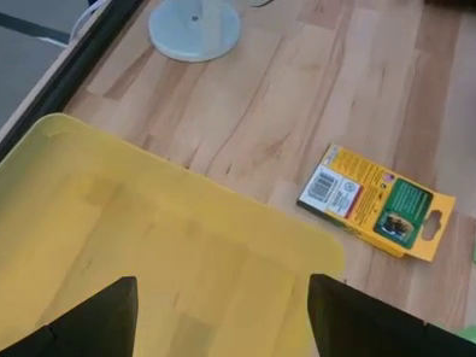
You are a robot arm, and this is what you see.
**What's your best estimate of how long the box at (372, 200) is?
(A) 12 cm
(B) 4 cm
(C) 19 cm
(D) 7 cm**
A

**Tell me the distance from the camera to the translucent yellow bin.
(A) 35 cm
(B) 9 cm
(C) 17 cm
(D) 71 cm**
A

